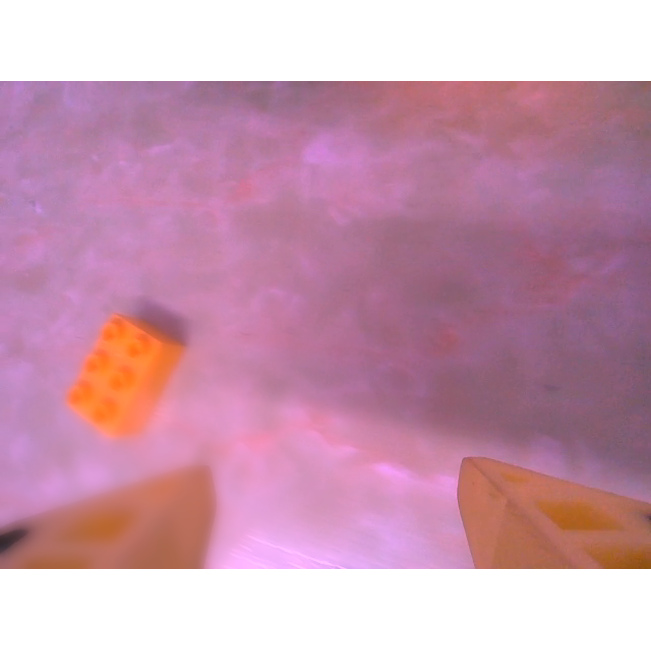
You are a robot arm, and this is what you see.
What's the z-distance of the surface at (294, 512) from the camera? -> 16.7 centimetres
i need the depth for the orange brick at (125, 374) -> 17.3 centimetres
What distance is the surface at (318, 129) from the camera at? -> 19.3 centimetres
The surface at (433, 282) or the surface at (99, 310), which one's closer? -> the surface at (433, 282)
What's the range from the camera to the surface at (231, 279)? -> 19.1 centimetres
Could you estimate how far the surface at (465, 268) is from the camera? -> 16.5 centimetres
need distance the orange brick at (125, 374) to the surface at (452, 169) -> 16.9 centimetres
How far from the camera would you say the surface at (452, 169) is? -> 17.3 centimetres
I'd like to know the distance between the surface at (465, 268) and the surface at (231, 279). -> 10.7 centimetres
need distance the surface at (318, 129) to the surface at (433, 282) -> 9.5 centimetres
